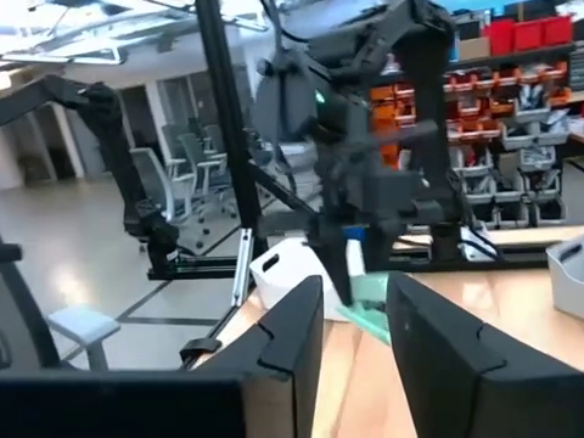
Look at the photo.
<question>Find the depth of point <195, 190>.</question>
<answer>433.8 cm</answer>
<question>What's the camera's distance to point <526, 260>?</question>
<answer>64.8 cm</answer>
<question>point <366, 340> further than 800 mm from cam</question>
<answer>nope</answer>
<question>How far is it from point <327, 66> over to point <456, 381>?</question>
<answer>36.2 cm</answer>
